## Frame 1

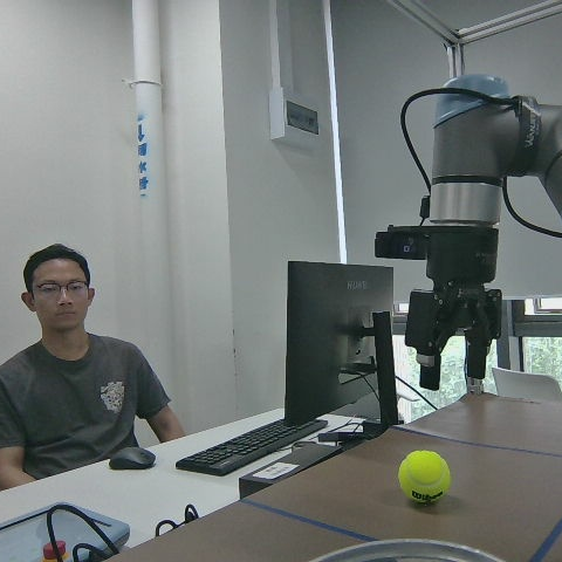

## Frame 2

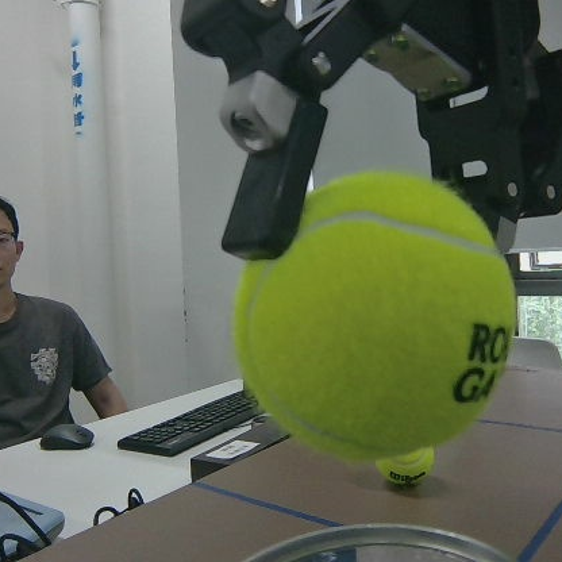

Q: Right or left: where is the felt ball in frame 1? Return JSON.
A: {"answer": "right"}
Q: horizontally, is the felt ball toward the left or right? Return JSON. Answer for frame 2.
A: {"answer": "right"}
